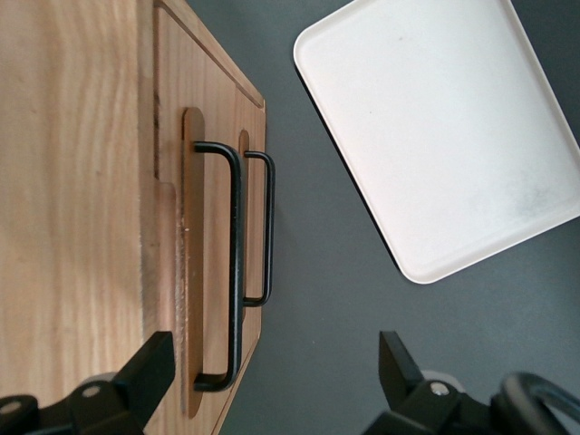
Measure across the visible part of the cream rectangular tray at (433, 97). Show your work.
Actual span ≈ 27.0 cm
Edges: (347, 164), (543, 72)
Span in the image = √((543 − 347)² + (164 − 72)²) = 217 px
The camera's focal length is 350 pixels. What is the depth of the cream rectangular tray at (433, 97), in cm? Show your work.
Depth = focal length × actual span ÷ span in the image = 350 × 27.0 ÷ 217 = 43.5 cm
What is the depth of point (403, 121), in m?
0.465
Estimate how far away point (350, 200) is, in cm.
48.5
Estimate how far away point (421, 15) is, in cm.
44.6
